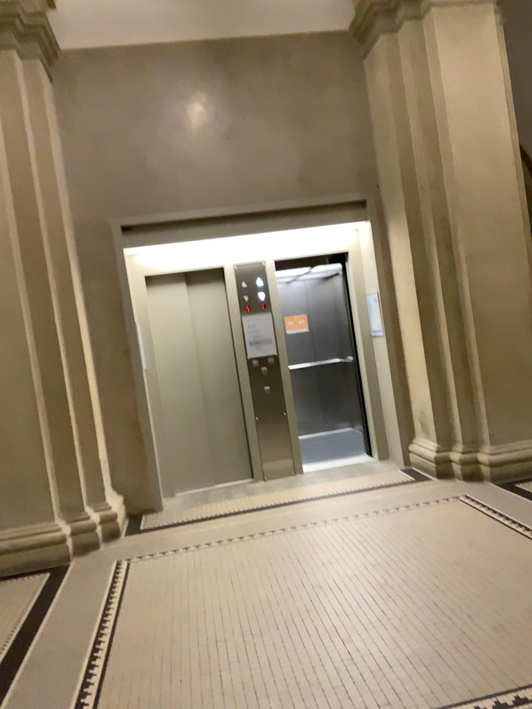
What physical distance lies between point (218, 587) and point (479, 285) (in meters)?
3.18

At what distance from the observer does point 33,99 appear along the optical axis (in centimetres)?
472

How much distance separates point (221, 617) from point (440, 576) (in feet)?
3.98

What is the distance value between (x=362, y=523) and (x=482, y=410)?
1.50 meters

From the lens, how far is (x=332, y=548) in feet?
12.6

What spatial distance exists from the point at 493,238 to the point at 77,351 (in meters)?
3.57

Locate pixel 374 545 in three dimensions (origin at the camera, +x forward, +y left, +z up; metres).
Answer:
(3.81, -0.71, -1.28)

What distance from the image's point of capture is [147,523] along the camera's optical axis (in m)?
4.90

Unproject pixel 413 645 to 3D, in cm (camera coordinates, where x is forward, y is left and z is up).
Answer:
(260, -65, -132)

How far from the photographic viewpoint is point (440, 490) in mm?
4621

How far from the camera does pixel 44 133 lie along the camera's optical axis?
15.7 feet

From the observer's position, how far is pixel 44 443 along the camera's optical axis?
454 centimetres

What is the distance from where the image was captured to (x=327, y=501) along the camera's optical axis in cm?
488

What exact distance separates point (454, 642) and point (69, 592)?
92.2 inches

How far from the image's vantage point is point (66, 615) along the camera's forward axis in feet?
11.1

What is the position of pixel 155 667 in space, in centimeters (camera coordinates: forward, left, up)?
(266, 49, -145)

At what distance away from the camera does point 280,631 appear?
2.88m

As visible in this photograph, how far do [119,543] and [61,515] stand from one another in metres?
0.55
